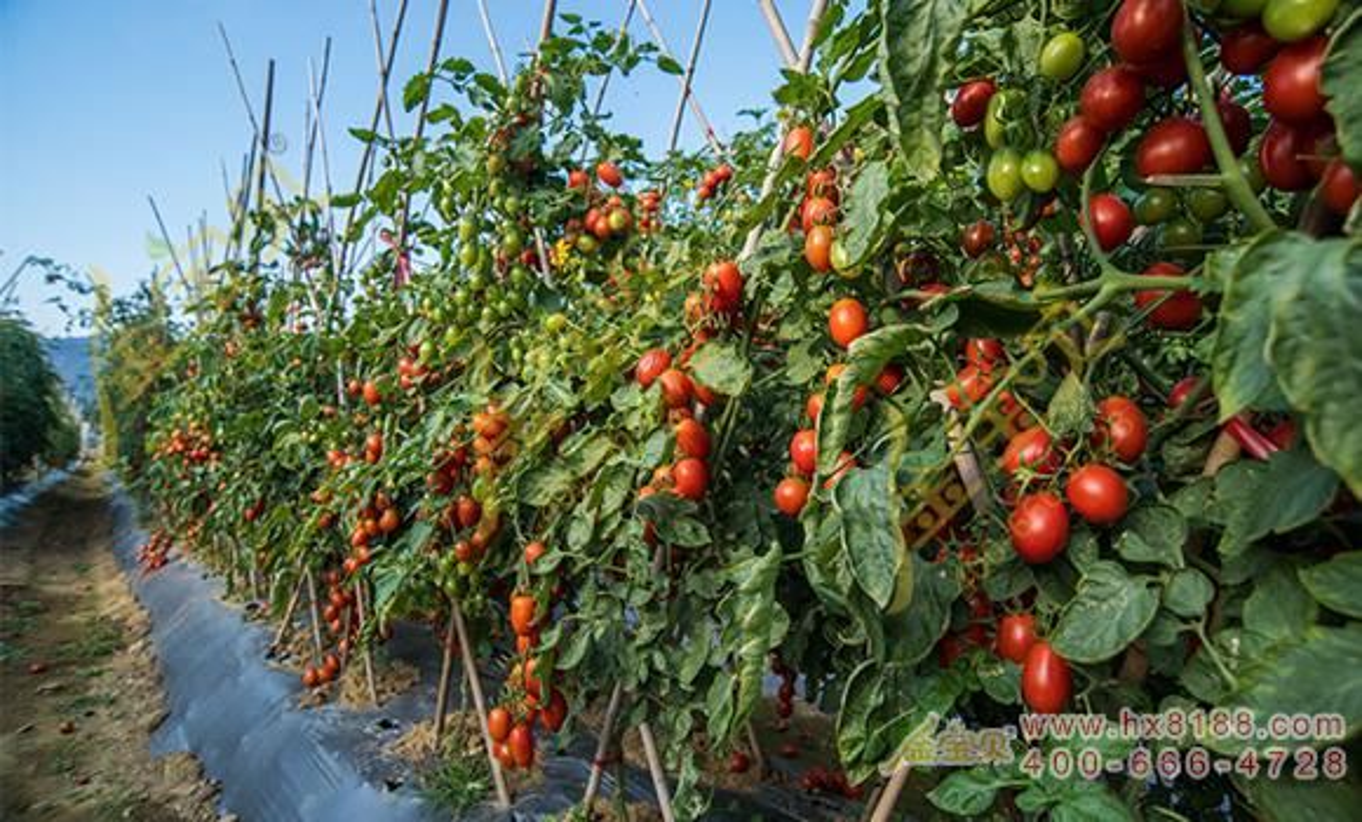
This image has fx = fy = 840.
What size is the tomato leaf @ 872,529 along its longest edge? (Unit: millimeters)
Around 84 millimeters
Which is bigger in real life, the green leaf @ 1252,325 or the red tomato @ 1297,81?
The green leaf
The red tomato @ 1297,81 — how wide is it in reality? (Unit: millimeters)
Around 28 millimeters
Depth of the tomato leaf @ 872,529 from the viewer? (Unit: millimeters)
Around 510 millimeters
